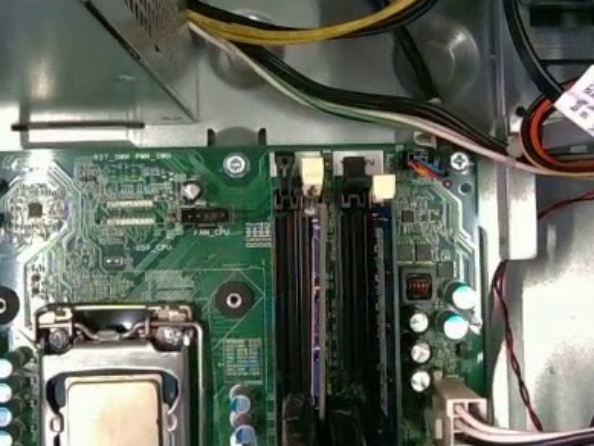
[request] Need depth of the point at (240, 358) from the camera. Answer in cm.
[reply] 19.8 cm.
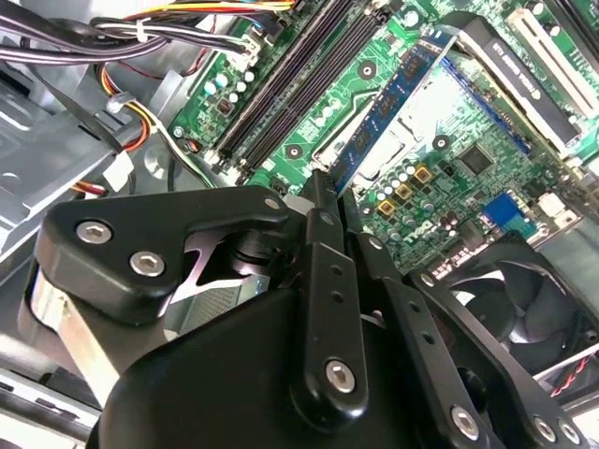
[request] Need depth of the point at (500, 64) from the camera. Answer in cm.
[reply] 17.3 cm.
